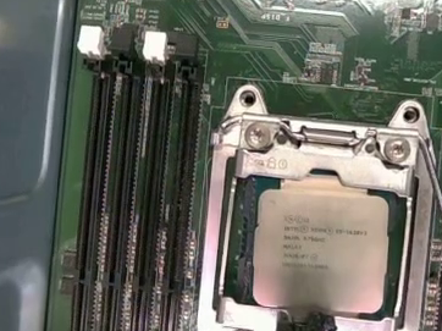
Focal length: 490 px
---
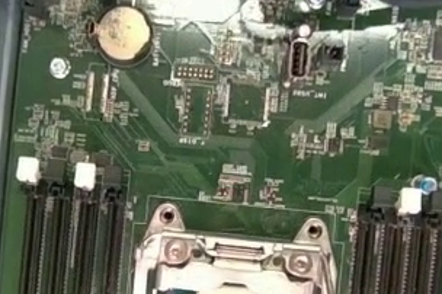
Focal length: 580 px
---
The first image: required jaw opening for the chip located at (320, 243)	44mm
